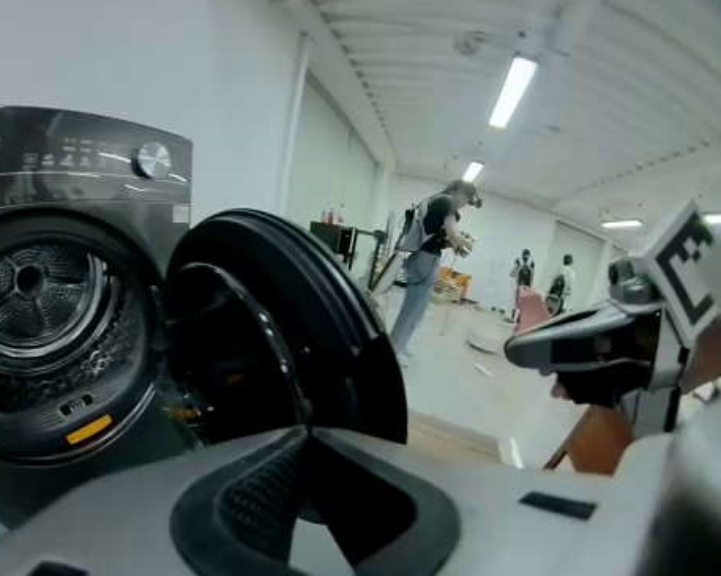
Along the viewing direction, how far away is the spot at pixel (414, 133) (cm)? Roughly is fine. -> 400 cm.
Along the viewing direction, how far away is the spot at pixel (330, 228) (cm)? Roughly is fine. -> 242 cm.
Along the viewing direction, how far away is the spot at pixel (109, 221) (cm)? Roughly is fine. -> 24 cm.
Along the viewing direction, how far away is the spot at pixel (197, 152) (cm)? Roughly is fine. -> 104 cm.
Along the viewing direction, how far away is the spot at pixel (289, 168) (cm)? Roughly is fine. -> 187 cm.
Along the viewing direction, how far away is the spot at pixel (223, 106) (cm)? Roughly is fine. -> 110 cm.
